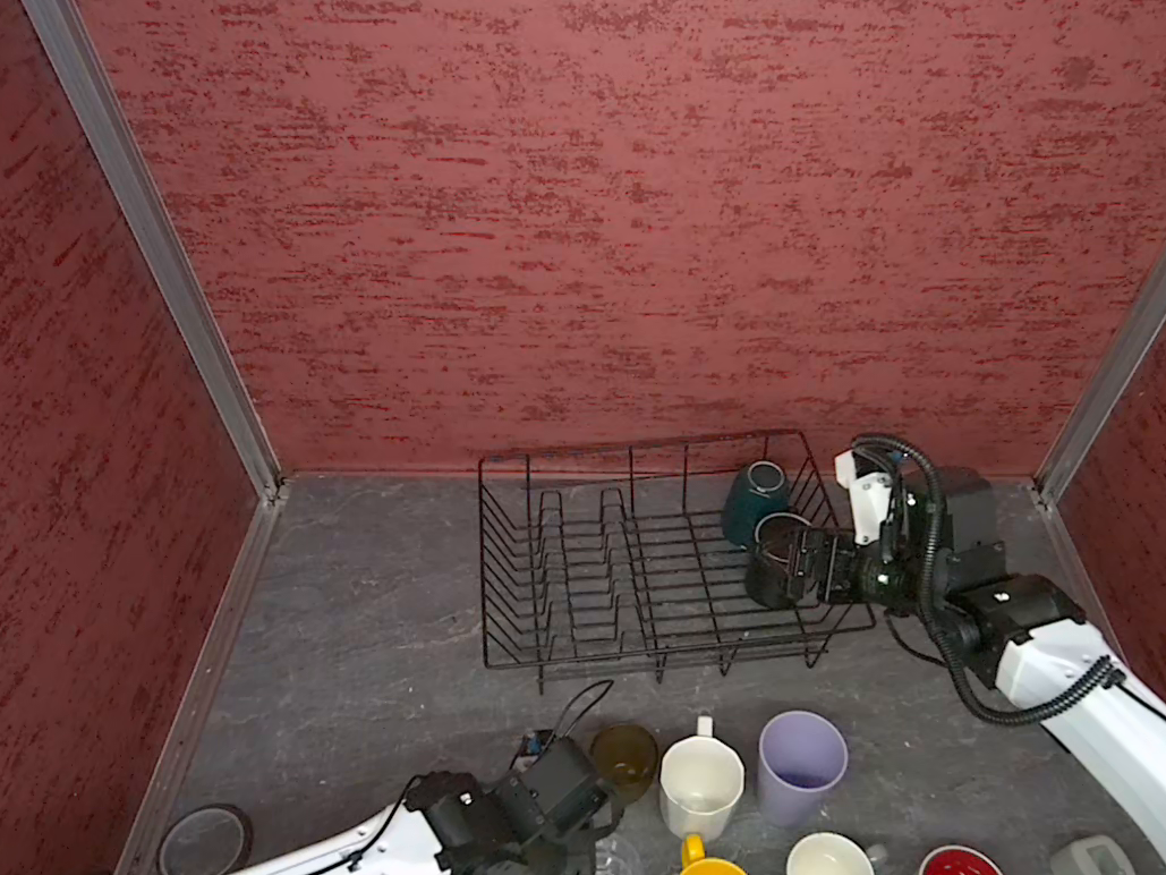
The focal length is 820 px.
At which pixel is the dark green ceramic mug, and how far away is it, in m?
(763, 490), 1.050 m
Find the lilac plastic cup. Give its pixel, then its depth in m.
(801, 754), 0.851 m
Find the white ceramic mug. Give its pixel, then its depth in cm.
(700, 775), 87.7 cm
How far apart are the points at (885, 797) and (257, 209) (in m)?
0.986
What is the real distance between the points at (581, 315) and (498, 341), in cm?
12.0
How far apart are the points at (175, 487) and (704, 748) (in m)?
0.727
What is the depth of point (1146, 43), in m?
0.818
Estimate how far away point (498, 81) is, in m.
0.834
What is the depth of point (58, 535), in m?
0.815
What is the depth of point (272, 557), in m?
1.151
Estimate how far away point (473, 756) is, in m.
0.948
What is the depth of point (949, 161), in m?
0.903
